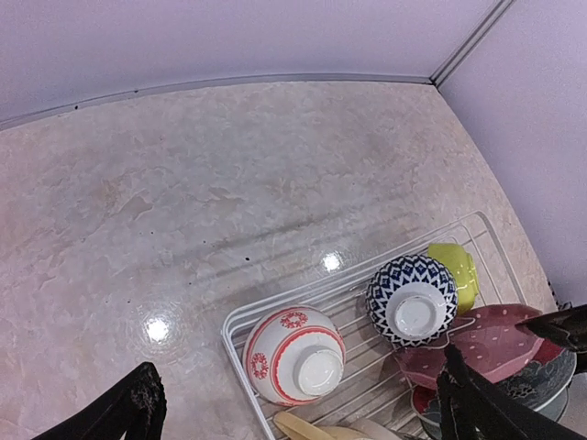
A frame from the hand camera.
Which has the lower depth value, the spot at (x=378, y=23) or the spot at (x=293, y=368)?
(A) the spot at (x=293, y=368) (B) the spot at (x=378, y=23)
(A)
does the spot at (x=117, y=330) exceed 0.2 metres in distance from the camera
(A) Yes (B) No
(A)
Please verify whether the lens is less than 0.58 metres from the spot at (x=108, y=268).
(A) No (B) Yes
(B)
